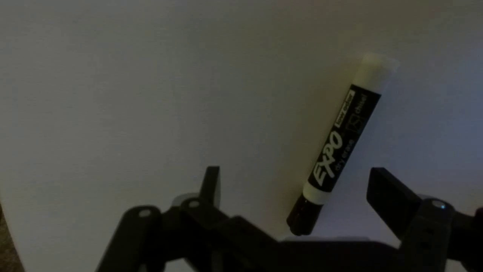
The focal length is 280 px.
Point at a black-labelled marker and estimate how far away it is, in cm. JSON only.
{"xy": [378, 67], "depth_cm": 15.3}
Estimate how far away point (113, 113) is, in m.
0.182
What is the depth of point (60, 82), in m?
0.178
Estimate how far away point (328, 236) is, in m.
0.200
